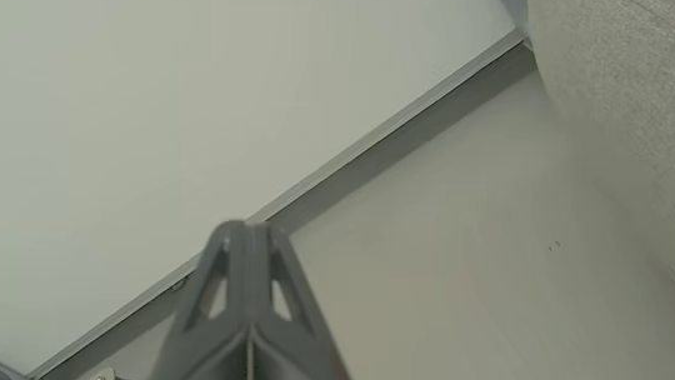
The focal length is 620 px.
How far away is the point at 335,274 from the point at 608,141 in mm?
488

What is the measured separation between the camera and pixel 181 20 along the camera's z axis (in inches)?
27.22

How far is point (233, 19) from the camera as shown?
2.313 ft

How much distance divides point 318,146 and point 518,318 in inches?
13.09

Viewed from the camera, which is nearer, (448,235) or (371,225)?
(448,235)

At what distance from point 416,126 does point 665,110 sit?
1.968ft

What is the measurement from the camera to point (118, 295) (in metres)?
0.906

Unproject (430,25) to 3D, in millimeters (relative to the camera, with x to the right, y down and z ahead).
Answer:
(108, -196, 764)

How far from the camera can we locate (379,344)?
0.707 metres

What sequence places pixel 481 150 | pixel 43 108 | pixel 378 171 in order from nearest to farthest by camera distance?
pixel 43 108, pixel 481 150, pixel 378 171

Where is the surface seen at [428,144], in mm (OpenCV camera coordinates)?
(120, -61, 869)

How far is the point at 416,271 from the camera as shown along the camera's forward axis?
2.429 feet

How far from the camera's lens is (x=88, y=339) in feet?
3.090

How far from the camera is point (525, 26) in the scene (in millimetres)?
777

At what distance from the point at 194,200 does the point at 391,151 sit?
0.289 metres

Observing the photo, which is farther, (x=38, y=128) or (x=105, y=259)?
(x=105, y=259)

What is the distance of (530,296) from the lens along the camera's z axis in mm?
638

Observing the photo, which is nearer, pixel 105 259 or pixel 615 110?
pixel 615 110

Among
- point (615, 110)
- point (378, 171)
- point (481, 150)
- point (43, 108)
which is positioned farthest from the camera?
point (378, 171)

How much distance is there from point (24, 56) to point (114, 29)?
0.374ft

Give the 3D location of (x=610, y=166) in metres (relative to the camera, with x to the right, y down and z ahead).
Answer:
(0.161, -0.014, 0.401)

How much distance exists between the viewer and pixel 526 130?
2.562ft

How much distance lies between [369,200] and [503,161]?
0.186 metres
